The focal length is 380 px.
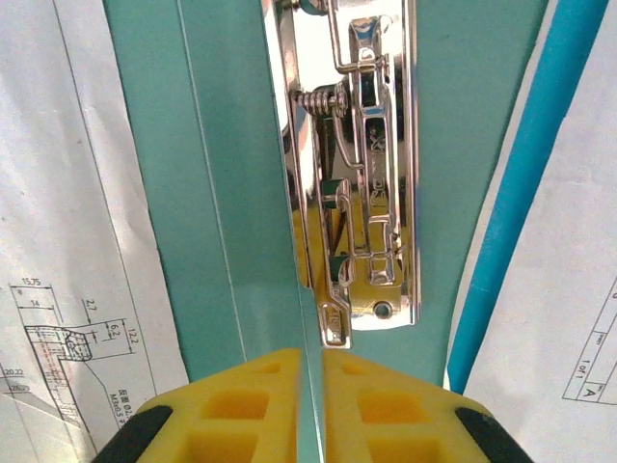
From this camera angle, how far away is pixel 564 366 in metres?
0.116

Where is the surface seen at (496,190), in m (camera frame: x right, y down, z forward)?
(0.051, -0.011, 0.102)

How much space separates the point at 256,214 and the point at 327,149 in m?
0.027

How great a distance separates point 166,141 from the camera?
101 millimetres

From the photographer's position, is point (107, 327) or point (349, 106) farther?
point (107, 327)

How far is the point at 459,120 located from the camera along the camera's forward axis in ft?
0.318

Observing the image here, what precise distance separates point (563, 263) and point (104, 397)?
150 mm

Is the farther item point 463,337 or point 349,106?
point 463,337

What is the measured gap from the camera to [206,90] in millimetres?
97

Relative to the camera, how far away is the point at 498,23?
90 millimetres

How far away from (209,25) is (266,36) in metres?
0.015

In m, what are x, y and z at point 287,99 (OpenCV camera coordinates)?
(-0.005, -0.032, 0.092)

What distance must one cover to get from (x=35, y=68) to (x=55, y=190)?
0.104ft

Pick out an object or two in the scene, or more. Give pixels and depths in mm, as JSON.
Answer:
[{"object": "blue-edged sheet", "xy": [568, 289], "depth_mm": 109}, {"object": "open folder", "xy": [213, 175], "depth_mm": 103}]

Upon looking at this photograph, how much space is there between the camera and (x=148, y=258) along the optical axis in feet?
0.364

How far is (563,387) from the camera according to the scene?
4.67 inches

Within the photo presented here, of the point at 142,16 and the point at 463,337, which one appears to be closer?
the point at 142,16

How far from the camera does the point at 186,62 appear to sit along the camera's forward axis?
95mm
